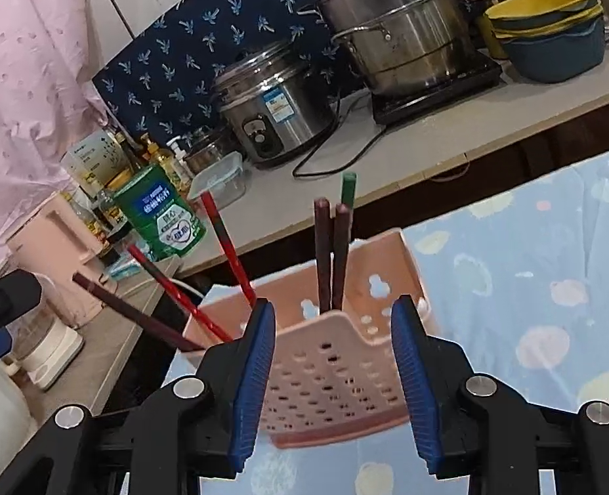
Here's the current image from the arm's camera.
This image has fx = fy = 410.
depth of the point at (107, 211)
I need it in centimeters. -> approximately 103.0 centimetres
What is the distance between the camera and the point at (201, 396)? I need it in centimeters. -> approximately 7.8 centimetres
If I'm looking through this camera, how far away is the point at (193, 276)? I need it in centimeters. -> approximately 78.5 centimetres
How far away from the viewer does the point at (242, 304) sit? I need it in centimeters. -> approximately 33.4 centimetres
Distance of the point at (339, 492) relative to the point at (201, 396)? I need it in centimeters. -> approximately 27.6 centimetres
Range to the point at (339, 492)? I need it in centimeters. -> approximately 29.0 centimetres
